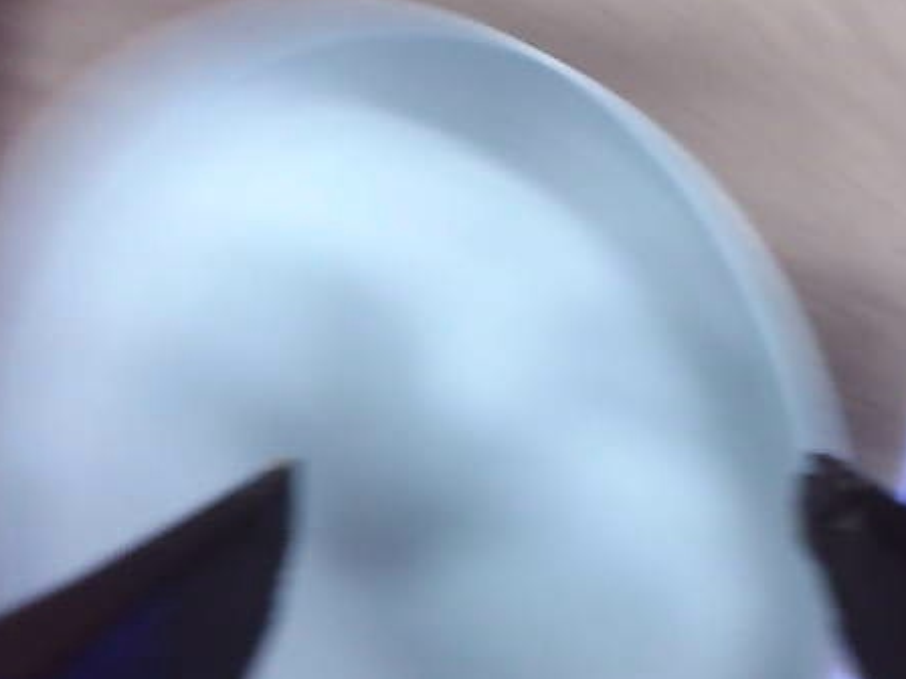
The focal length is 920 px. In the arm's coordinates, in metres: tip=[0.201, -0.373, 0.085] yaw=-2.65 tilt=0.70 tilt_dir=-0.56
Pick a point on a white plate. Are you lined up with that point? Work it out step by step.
White plate: at (338, 231)
Going straight down, the gripper lands at: (670, 496)
Gap right in the picture: about -0.070 m
Gap up in the picture: about 0.060 m
Picture right, in the arm's axes = (cos(yaw), sin(yaw)) = (cos(-2.65), sin(-2.65)) = (-0.882, -0.472)
Picture up, in the arm's axes = (-sin(yaw), cos(yaw)) = (0.472, -0.882)
Move = gap right * picture right + gap up * picture up = -0.070 * (-0.882, -0.472) + 0.060 * (0.472, -0.882) = (0.090, -0.020) m
Goal = tip + move = (0.201, -0.373) + (0.090, -0.020) = (0.291, -0.393) m
Length of the move = sqrt(0.090^2 + (-0.020)^2) = 0.092 m
Lined up (within 0.02 m)? 0.092 >= 0.02, so no
